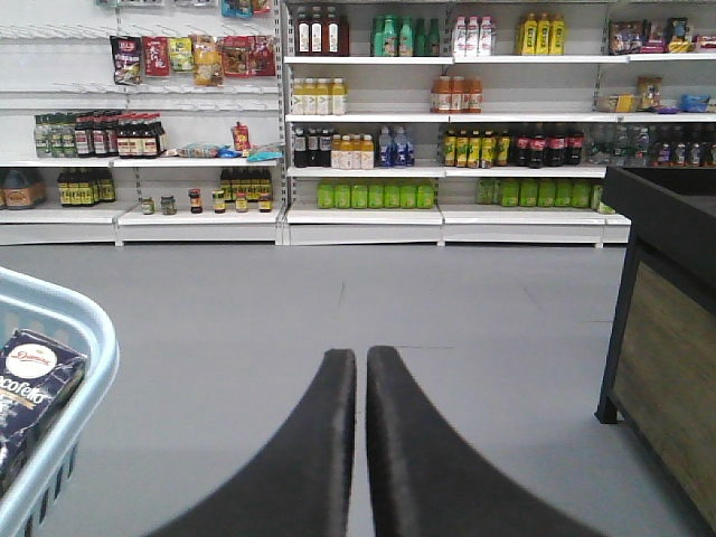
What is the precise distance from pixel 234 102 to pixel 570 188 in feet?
6.662

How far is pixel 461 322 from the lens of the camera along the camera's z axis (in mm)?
2261

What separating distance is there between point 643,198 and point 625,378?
53.1 cm

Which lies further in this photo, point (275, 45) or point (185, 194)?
point (185, 194)

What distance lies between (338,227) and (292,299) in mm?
758

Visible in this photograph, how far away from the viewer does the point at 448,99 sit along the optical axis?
3065mm

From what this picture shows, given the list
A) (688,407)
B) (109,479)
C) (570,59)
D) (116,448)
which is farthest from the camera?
(570,59)

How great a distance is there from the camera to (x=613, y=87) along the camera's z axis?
320.2 centimetres

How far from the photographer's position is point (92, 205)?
131.40 inches

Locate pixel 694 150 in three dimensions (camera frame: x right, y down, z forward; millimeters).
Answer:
(1875, -554, 3083)

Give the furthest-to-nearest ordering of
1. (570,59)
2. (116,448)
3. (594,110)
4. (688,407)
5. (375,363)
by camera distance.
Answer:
(594,110), (570,59), (116,448), (688,407), (375,363)

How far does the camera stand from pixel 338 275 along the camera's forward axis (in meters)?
2.734

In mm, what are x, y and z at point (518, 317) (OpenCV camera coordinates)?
(682, 279, 2316)

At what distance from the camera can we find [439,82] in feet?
10.212

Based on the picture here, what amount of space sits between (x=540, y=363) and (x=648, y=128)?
1.847 m

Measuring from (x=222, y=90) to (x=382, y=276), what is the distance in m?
1.486

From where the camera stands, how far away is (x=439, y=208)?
3.314 metres

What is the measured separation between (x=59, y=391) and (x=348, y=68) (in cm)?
310.1

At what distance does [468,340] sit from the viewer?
6.959ft

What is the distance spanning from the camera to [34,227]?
314.9 centimetres

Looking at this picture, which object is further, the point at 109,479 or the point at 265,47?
the point at 265,47

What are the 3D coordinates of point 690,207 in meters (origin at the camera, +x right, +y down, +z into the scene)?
(0.656, -0.084, 1.089)

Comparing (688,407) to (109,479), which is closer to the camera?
(688,407)
